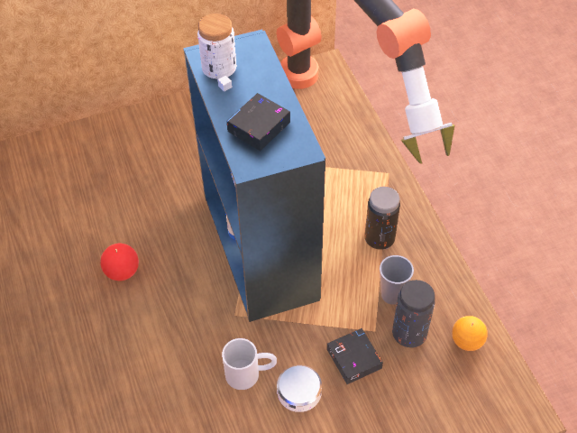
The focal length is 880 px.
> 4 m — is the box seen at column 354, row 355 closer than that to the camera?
yes
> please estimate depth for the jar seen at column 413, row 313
1.64 m
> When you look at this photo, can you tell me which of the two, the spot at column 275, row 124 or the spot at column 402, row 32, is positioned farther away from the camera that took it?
the spot at column 402, row 32
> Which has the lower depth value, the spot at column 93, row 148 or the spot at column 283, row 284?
the spot at column 283, row 284
